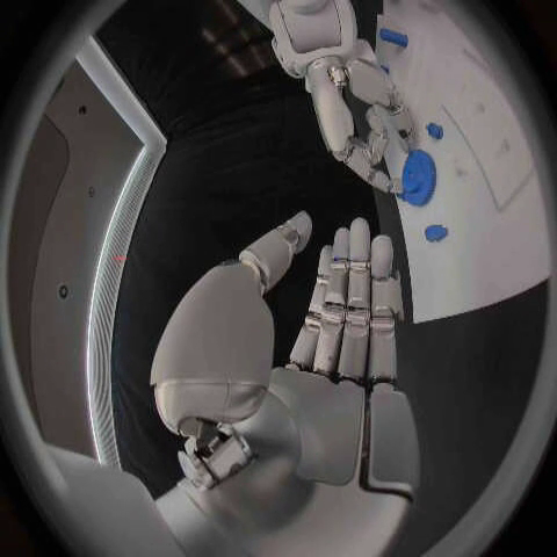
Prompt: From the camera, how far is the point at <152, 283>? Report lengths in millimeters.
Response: 809 millimeters

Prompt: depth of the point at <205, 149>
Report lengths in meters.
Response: 1.003 meters

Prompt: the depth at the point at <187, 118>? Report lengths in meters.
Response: 1.153 meters

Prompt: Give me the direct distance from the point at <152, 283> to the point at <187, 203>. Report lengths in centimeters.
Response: 47.3 centimeters

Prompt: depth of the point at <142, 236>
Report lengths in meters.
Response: 0.932 meters

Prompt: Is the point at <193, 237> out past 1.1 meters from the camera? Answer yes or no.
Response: no

